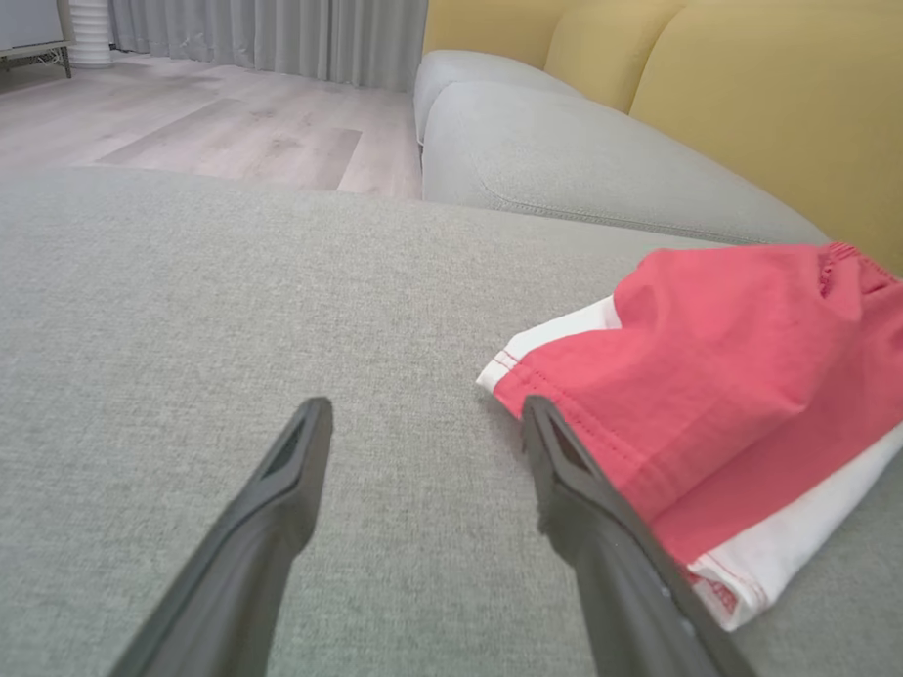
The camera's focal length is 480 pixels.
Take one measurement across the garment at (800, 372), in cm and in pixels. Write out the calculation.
Actual span ≈ 12.3 cm
Edge pixels: (678, 251), (889, 460)
Span in the image = √((889 − 678)² + (460 − 251)²) = 297 px
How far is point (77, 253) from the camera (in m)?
0.257
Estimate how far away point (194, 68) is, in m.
2.866
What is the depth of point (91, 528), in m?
0.141
